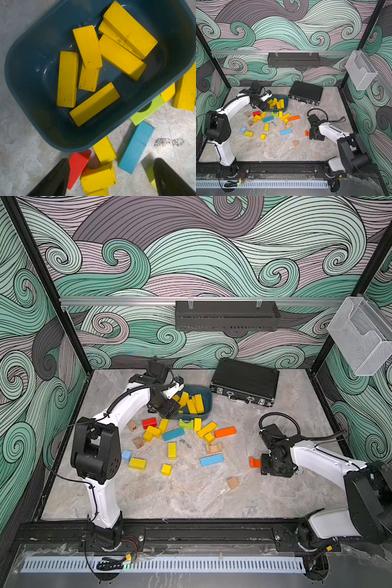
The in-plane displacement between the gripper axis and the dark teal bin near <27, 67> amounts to 12.8 centimetres to the left and 5.2 centimetres up.
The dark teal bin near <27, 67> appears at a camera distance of 16.8 centimetres.
